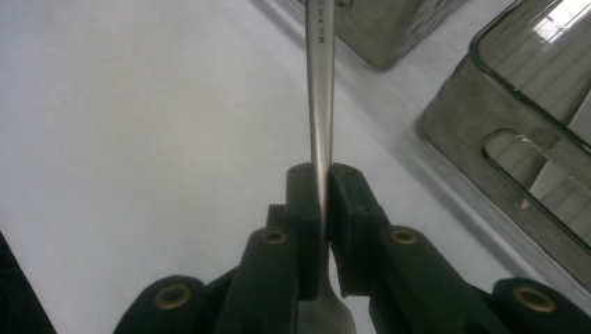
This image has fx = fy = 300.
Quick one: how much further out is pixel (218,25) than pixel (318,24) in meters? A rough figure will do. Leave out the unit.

0.13

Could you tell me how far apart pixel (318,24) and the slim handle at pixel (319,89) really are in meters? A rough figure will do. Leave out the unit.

0.02

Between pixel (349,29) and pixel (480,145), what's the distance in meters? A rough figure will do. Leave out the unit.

0.10

